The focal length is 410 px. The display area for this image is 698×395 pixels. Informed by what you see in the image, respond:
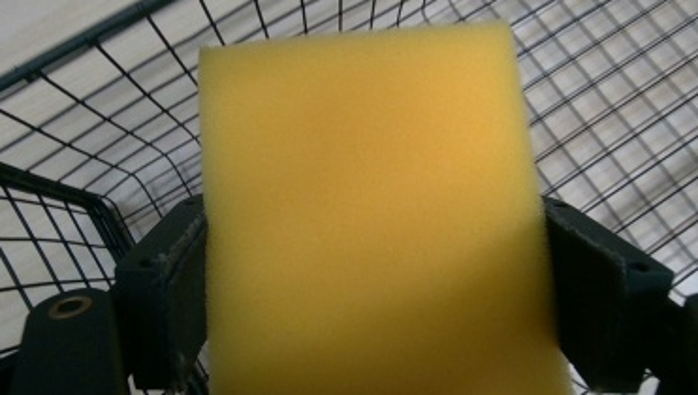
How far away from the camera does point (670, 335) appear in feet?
0.218

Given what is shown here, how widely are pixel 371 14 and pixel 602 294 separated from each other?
0.447 feet

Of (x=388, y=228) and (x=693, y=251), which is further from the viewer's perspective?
(x=693, y=251)

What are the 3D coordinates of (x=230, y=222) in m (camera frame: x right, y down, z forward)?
(-0.024, 0.005, 0.082)

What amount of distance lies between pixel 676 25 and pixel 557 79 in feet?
0.186

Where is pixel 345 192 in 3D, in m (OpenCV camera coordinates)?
(-0.001, -0.001, 0.083)

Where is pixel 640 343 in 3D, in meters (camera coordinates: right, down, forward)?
(0.048, 0.024, 0.070)

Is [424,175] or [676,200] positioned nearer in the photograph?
[424,175]

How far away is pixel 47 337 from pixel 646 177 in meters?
0.190

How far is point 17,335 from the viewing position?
14.7 cm

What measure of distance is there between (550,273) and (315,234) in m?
0.048

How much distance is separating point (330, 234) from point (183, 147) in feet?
0.328

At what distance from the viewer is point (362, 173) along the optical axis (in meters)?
0.084

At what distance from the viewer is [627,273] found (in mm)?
67

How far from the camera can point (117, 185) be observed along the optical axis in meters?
0.150

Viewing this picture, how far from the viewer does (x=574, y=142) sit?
161 mm

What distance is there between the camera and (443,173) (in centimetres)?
8.4

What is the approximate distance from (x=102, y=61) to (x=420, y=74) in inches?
5.64

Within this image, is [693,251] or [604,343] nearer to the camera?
[604,343]

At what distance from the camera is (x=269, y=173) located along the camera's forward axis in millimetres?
83

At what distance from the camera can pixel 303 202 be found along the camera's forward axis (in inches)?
3.25
